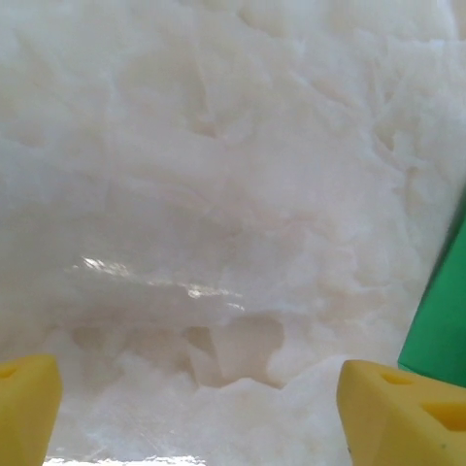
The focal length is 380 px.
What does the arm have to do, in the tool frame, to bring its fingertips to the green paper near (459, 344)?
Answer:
Right 12.2 cm, down 5.1 cm, forward 6.9 cm.
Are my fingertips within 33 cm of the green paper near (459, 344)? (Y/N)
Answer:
Y.
